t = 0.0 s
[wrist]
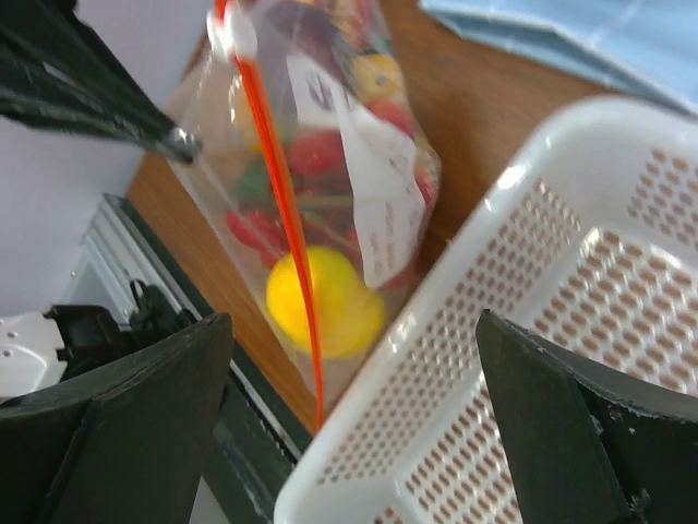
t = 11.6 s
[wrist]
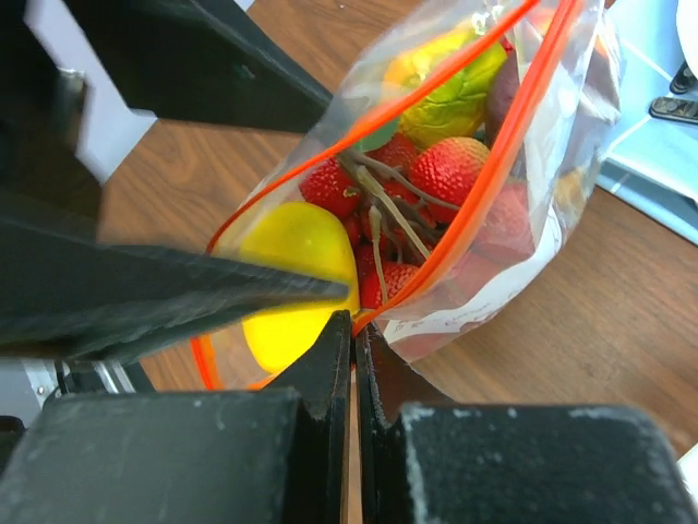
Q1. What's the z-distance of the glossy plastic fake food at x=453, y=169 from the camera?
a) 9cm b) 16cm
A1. b) 16cm

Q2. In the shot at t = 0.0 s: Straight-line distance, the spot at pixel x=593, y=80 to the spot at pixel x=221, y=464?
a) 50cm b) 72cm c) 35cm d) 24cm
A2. a) 50cm

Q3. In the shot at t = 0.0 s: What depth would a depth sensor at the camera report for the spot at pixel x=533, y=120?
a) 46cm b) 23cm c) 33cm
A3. c) 33cm

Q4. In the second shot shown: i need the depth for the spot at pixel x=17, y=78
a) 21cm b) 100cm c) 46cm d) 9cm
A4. d) 9cm

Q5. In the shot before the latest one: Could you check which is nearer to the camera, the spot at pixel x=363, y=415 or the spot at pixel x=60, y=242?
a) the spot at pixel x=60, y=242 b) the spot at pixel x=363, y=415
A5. b) the spot at pixel x=363, y=415

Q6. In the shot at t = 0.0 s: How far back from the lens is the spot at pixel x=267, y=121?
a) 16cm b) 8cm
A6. a) 16cm

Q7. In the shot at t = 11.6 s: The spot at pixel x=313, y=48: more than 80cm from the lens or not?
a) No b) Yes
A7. a) No

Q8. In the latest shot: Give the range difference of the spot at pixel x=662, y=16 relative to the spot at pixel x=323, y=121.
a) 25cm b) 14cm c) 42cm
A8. b) 14cm

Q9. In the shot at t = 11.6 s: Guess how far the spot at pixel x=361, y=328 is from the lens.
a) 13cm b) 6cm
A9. a) 13cm

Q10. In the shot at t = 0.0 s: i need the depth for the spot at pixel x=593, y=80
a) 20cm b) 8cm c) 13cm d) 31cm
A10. d) 31cm

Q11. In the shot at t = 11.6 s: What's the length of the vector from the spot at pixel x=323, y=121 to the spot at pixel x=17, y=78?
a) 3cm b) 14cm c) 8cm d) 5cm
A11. c) 8cm

